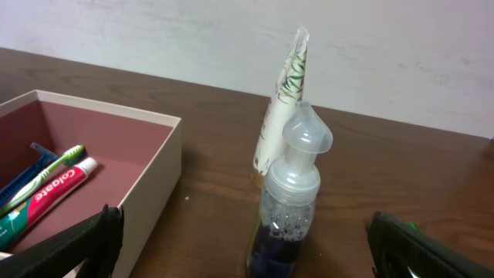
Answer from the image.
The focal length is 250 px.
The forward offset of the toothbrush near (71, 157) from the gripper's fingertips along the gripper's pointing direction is 20 cm.
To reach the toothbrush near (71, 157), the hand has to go left.
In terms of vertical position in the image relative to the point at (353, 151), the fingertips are further down.
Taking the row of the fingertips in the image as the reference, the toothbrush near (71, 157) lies above it.
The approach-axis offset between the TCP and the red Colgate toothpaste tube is 12 cm.
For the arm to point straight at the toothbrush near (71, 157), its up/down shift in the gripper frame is 8 cm down.
